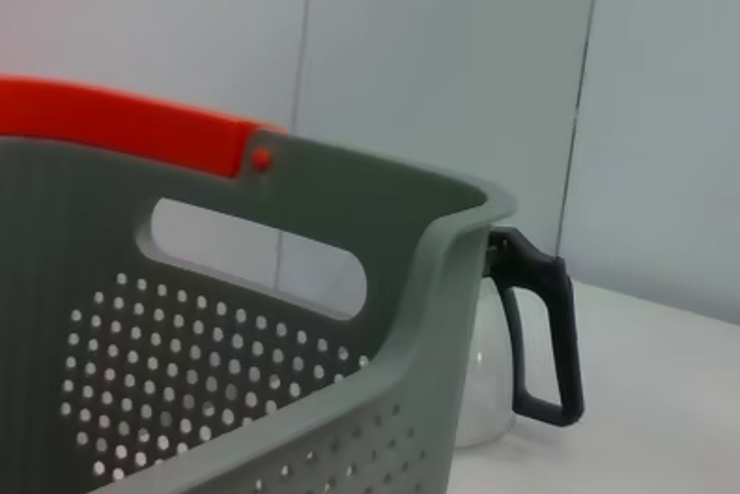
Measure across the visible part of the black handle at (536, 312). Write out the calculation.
Physical size ≈ 10.9 cm
Edge pixels: (520, 233), (559, 425)
Size in the image = √((559 − 520)² + (425 − 233)²) = 196 px
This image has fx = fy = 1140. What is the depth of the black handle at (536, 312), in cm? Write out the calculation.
Depth = focal length × physical size ÷ size in the image = 1140 × 10.9 ÷ 196 = 63.4 cm
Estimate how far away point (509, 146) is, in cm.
93.1
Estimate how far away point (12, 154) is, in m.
0.468
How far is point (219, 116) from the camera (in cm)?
44.8
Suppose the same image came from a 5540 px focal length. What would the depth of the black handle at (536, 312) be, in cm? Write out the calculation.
Depth = focal length × physical size ÷ size in the image = 5540 × 10.9 ÷ 196 = 308.1 cm
